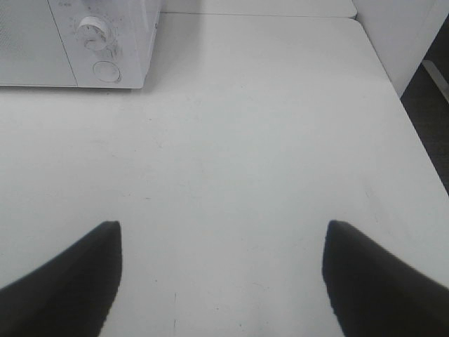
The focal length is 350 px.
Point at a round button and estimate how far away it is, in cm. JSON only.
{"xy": [106, 71], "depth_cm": 48.8}
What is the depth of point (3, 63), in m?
0.48
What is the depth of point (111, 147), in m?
0.46
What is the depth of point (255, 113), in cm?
51.3
